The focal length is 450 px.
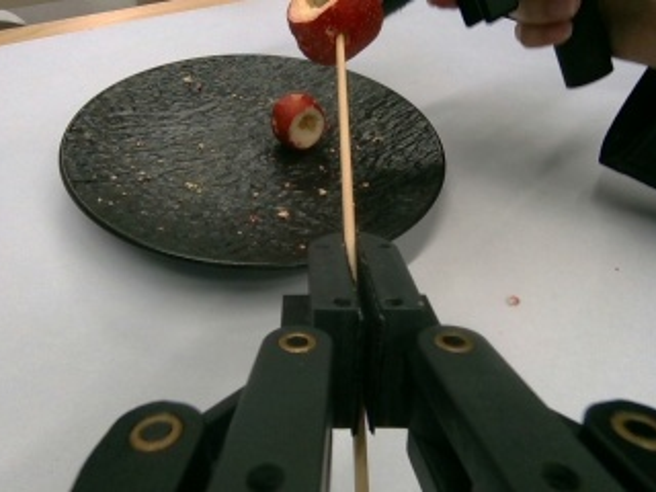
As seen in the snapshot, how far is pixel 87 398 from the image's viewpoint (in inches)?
6.15

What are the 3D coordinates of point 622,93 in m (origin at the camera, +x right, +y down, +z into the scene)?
(0.251, -0.131, 0.392)

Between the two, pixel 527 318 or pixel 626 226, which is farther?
pixel 626 226

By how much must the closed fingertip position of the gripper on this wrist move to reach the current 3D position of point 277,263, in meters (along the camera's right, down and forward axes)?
(-0.024, 0.000, 0.068)

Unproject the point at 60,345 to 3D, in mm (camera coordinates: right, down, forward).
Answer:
(-106, 39, 169)

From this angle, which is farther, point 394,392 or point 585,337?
point 585,337

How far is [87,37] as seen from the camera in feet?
1.207

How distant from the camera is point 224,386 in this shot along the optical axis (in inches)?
6.55

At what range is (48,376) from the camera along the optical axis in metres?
0.160

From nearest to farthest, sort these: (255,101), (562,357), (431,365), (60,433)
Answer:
1. (431,365)
2. (60,433)
3. (562,357)
4. (255,101)

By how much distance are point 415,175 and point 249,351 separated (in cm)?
13.0

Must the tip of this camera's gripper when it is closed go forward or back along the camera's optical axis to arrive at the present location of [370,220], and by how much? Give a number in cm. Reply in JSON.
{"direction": "forward", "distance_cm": 10.2}

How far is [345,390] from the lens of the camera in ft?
0.263

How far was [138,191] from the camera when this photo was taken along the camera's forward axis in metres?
0.215

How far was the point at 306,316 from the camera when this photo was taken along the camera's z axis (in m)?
0.086

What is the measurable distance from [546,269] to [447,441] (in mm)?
188

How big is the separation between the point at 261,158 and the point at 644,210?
23.0cm

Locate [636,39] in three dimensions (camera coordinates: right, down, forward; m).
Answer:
(0.162, -0.109, 0.242)

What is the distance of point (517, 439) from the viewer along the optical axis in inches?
2.06

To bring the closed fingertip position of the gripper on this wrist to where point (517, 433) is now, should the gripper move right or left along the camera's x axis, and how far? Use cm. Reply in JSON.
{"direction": "right", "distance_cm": 1.9}

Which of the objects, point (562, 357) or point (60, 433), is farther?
point (562, 357)

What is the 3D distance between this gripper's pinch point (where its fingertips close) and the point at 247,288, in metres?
0.096

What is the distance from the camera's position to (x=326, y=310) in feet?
0.259

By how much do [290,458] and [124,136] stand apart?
0.241 metres

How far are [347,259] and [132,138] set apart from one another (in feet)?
0.652

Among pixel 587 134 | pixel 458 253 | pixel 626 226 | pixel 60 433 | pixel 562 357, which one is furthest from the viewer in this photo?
pixel 587 134

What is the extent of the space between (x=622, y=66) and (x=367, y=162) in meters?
0.334
